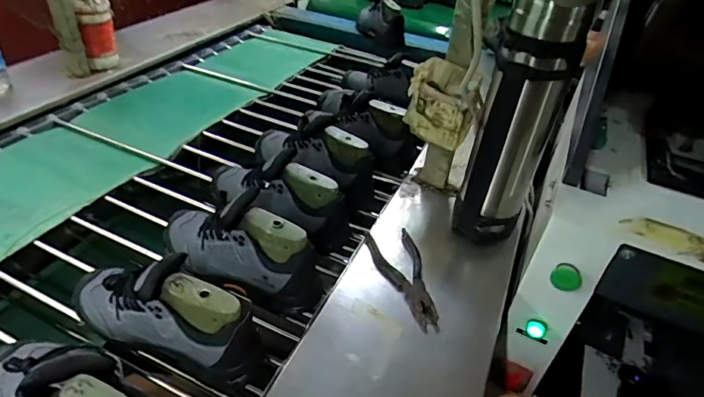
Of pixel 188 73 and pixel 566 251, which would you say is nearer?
pixel 566 251

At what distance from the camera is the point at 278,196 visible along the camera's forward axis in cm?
75.2

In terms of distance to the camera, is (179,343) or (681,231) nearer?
(179,343)

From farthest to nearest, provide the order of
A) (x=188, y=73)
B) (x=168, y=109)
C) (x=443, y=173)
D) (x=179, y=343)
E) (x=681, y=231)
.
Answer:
(x=188, y=73)
(x=168, y=109)
(x=443, y=173)
(x=681, y=231)
(x=179, y=343)

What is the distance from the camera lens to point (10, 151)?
992 millimetres

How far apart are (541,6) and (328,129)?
413mm

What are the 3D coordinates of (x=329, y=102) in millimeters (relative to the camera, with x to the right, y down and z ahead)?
(-58, -247, 1166)

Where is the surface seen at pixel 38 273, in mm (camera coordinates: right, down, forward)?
(-799, 192, 1153)

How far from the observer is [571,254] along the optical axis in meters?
0.635

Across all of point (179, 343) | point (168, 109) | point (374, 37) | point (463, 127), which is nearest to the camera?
point (179, 343)

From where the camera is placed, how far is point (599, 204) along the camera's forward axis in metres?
0.663

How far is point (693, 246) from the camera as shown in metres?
0.595

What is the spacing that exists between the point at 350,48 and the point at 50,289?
1.248m

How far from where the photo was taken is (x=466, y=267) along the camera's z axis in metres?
0.817

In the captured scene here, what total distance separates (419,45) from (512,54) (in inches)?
46.00

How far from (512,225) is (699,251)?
27.8 cm

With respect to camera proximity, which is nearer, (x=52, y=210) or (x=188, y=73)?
(x=52, y=210)

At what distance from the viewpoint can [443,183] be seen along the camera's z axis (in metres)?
0.915

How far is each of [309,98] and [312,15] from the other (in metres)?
0.851

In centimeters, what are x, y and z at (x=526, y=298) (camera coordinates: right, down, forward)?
(27.8, 15.9, 71.9)

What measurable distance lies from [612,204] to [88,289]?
29.81 inches

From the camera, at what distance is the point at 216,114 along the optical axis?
125.8 centimetres

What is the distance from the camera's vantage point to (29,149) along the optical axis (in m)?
0.996
